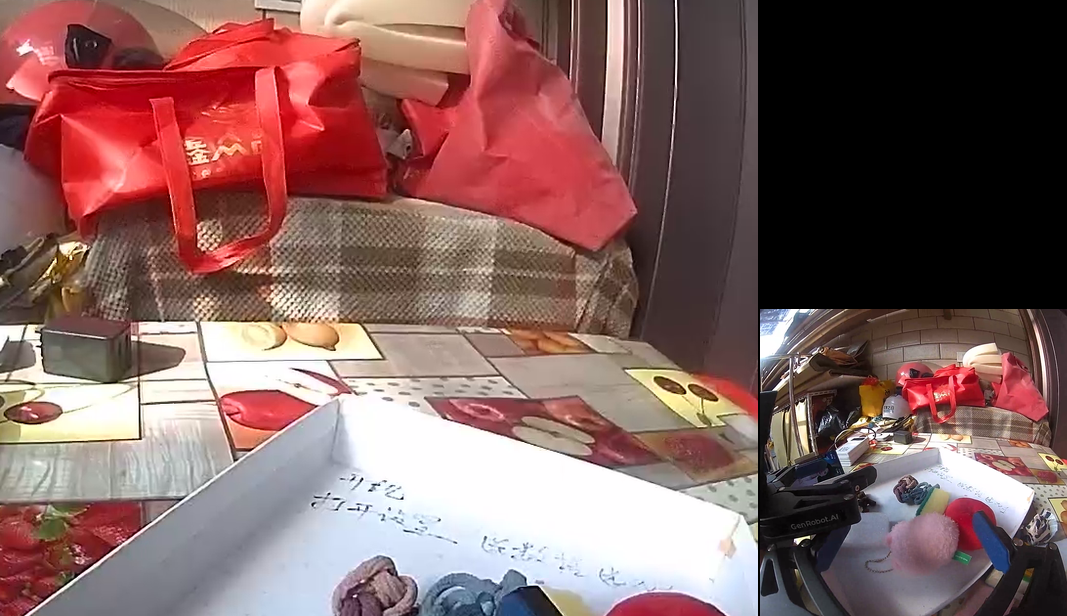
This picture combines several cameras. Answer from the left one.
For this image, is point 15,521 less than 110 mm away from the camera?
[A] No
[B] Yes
[A]
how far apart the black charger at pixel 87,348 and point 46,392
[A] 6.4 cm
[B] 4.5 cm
[B]
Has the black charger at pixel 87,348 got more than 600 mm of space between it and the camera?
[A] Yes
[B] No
[B]
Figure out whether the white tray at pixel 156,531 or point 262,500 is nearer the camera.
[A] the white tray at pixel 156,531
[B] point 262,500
[A]
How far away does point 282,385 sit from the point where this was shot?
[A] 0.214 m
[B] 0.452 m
[B]
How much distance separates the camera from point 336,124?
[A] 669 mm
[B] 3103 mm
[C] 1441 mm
[A]
